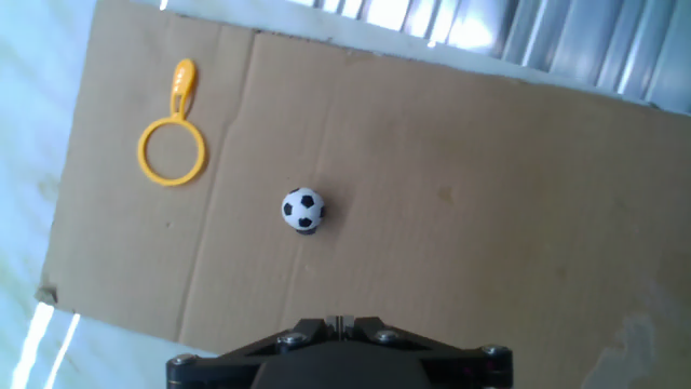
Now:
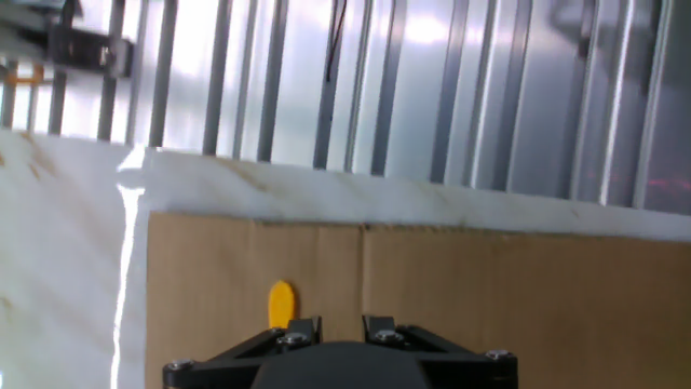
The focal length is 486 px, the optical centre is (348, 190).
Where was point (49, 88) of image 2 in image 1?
out of view
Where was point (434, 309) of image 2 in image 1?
[294, 96]
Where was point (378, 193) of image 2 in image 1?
[273, 8]
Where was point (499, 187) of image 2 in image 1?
[358, 17]
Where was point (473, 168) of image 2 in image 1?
[344, 1]
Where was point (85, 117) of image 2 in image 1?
out of view
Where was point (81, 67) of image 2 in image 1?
out of view
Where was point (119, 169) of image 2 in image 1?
out of view
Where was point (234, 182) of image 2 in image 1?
out of view
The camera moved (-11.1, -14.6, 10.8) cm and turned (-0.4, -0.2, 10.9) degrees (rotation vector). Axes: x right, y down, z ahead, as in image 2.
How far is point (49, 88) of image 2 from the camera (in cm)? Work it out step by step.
In image 1: out of view, so can't triangulate
Depth ≈ 34.3 cm
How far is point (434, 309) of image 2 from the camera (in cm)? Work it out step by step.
In image 1: (294, 96)
Lens distortion: small
With the camera's turn undone = (294, 96) rotated by (0.4, 0.2, -10.9) degrees = (279, 104)
Parallax in y = 104 − 309 = -205 px
Pixels from centre = 104 − 190 = -86 px
Depth = (focal length × move down − pixels from centre × move ahead) ÷ parallax = (486 × (-14.6) − (-86) × 10.8) ÷ (-205) = (-7095.6 − (-928.8)) ÷ (-205) = -6166.8 ÷ (-205) = 30.1 cm
